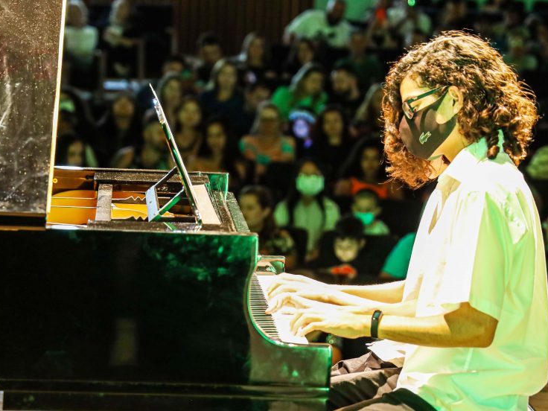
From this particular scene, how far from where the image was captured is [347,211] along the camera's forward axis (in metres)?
12.4

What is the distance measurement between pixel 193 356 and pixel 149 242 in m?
0.29

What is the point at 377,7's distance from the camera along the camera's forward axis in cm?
1876

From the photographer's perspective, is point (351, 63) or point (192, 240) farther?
point (351, 63)

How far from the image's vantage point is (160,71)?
17.8m

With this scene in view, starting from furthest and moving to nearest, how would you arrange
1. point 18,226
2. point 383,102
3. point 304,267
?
point 304,267, point 383,102, point 18,226

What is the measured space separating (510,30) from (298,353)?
13784 millimetres

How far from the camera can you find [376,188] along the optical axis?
12553 millimetres

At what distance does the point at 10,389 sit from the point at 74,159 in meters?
8.41

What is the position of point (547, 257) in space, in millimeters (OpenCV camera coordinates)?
(1683, 323, 10911)

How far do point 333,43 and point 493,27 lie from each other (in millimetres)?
1655

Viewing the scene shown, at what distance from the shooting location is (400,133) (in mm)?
4726

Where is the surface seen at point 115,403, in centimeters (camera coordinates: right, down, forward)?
(-37, 47, 416)

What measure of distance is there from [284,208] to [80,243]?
26.4 ft

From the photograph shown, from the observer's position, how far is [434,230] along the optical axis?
4.44m

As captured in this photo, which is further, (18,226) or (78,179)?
(78,179)

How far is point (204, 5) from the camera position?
21517mm

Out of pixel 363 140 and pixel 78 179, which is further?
pixel 363 140

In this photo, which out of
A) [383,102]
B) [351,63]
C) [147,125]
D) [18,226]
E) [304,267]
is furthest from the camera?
[351,63]

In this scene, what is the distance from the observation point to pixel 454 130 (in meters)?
4.51

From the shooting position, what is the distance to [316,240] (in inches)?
474

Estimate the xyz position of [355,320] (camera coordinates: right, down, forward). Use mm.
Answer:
(194, 274, 4230)

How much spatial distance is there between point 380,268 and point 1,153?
271 inches
